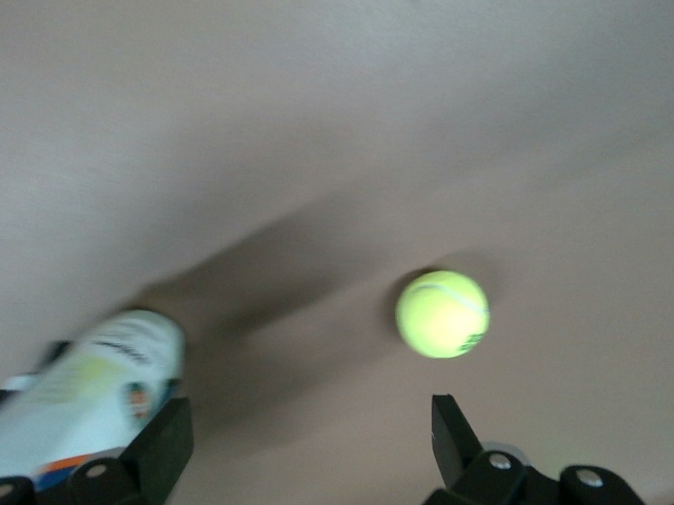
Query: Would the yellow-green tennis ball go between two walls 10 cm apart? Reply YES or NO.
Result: YES
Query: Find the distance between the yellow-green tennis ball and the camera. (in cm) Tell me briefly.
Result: Maybe 29.9 cm.
